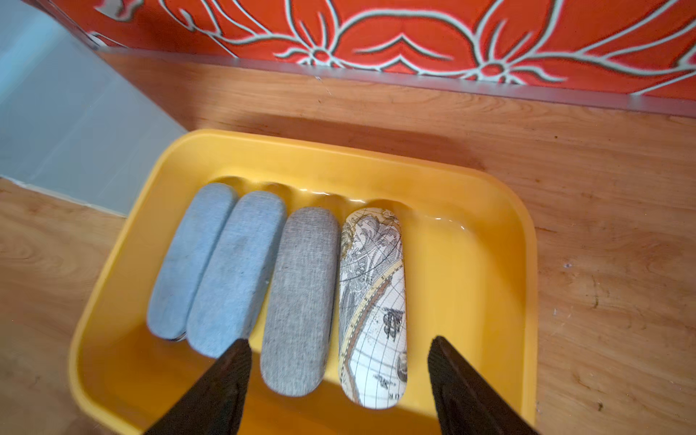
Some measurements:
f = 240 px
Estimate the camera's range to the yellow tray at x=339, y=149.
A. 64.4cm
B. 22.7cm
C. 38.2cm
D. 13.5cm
B.
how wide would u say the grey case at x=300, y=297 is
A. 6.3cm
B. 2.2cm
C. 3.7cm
A.
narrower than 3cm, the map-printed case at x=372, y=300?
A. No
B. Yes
A.
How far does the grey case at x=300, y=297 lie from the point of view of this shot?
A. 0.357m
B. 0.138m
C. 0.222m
C.
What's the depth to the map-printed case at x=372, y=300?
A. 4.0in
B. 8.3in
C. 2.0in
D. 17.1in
B.
